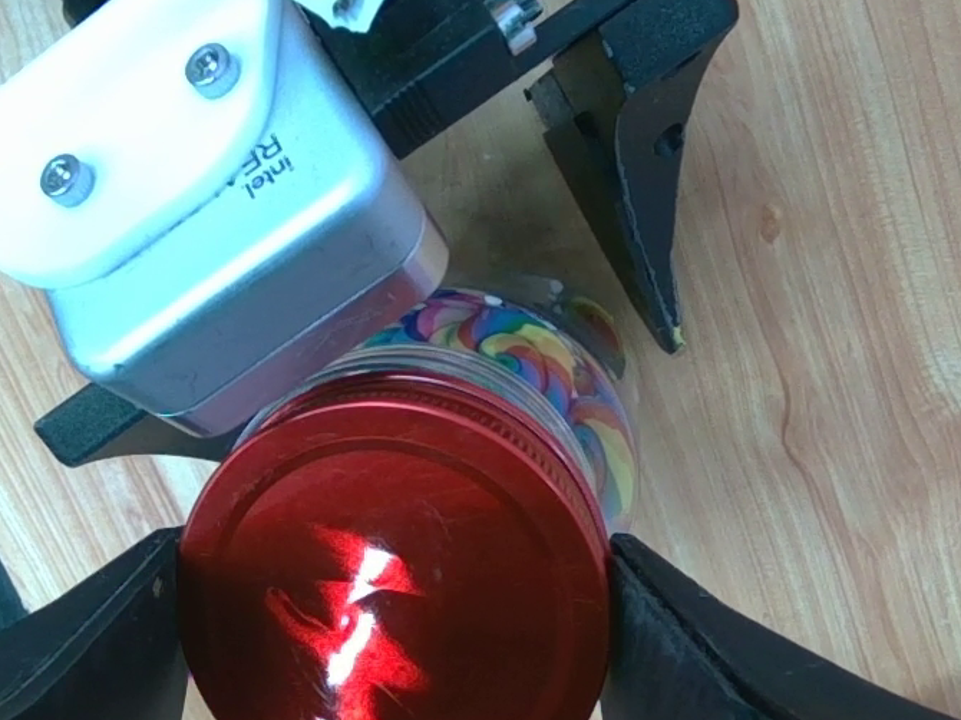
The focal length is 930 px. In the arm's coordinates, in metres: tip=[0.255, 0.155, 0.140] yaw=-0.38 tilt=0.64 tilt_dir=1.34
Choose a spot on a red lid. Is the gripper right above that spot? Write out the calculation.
Red lid: at (395, 578)
Where the gripper would land: (383, 554)
Offset right in the picture ≈ 0.005 m
Offset up in the picture ≈ 0.006 m (measured parallel to the ground, though from here the point appears below the landing spot)
Picture right, in the arm's axes = (cos(yaw), sin(yaw)) = (cos(-0.38), sin(-0.38)) = (0.929, -0.371)
Picture up, in the arm's axes = (-sin(yaw), cos(yaw)) = (0.371, 0.929)
Move = offset right × picture right + offset up × picture up = 0.005 × (0.929, -0.371) + 0.006 × (0.371, 0.929) = (0.007, 0.004) m
New position = tip + move = (0.255, 0.155) + (0.007, 0.004) = (0.262, 0.159) m
Length of the move = √(0.007² + 0.004²) = 0.008 m
Lined up (within 0.02 m)? 0.008 < 0.02, so yes
